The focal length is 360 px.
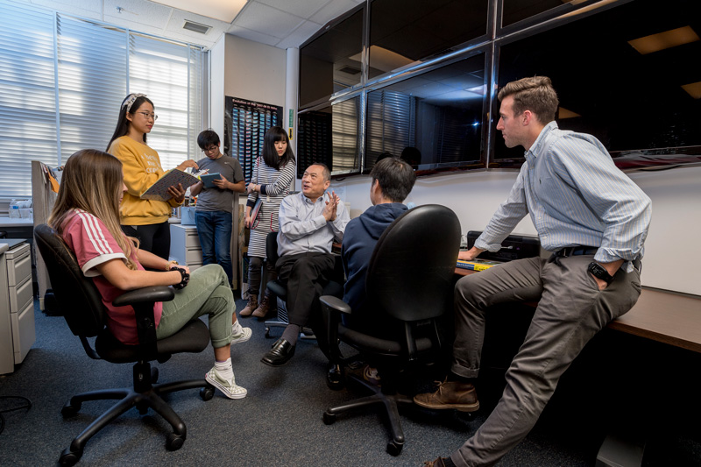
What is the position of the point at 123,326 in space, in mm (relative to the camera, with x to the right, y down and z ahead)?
(-819, 336, 1291)

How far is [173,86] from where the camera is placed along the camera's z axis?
4.05 metres

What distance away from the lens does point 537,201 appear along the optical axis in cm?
137

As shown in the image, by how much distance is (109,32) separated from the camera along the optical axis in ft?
12.2

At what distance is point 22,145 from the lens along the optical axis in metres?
3.49

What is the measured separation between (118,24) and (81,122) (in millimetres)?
1076

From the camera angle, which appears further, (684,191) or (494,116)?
(494,116)

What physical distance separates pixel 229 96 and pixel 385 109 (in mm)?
1834

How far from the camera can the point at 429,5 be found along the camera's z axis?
232 cm

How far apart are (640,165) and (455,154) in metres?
0.91

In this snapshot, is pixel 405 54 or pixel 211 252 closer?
pixel 405 54

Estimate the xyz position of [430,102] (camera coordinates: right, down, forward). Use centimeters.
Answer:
(52, -85, 230)

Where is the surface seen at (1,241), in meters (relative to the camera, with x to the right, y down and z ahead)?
(-2.05, 0.05, 2.10)

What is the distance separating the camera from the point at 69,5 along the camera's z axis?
3.34m

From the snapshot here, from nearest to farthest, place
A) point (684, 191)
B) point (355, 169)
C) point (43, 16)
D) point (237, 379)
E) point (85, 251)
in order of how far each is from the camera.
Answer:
point (85, 251)
point (684, 191)
point (237, 379)
point (355, 169)
point (43, 16)

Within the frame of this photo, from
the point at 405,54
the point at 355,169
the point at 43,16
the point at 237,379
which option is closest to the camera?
the point at 237,379

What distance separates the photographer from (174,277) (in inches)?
53.2

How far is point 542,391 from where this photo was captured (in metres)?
1.12

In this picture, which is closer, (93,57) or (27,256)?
(27,256)

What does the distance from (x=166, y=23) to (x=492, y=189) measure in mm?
3542

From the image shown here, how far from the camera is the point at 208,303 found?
59.9 inches

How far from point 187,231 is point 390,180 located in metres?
2.32

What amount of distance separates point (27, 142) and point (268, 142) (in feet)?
8.48
